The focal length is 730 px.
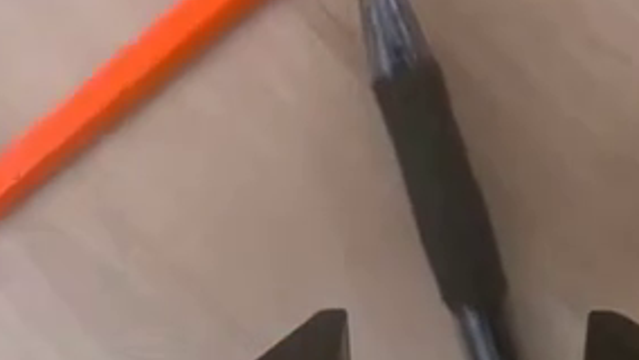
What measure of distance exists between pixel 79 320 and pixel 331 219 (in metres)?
0.053

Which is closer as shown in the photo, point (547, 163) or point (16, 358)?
point (547, 163)

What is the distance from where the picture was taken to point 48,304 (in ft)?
0.469

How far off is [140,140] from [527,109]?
0.066m

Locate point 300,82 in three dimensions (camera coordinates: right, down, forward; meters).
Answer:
(-0.003, -0.016, 0.123)

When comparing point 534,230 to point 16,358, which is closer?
point 534,230

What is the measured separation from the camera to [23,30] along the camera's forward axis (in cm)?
13.2

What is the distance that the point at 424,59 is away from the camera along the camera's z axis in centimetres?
11.1

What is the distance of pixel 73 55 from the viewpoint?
0.130 meters

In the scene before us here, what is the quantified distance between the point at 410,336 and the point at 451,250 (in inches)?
0.86

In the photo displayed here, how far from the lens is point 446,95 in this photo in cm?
11.3

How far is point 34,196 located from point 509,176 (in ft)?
0.273

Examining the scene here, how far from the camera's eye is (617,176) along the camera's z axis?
116 millimetres

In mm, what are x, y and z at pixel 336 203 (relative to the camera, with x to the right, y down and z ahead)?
(3, 4, 126)

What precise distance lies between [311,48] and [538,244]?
0.050 meters

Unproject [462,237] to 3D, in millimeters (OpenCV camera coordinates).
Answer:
(23, 9, 115)

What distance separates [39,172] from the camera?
131 millimetres

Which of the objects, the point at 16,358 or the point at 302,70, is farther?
the point at 16,358

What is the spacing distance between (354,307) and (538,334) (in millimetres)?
33

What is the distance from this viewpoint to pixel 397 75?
0.111 metres

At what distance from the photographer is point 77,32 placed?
5.09 inches
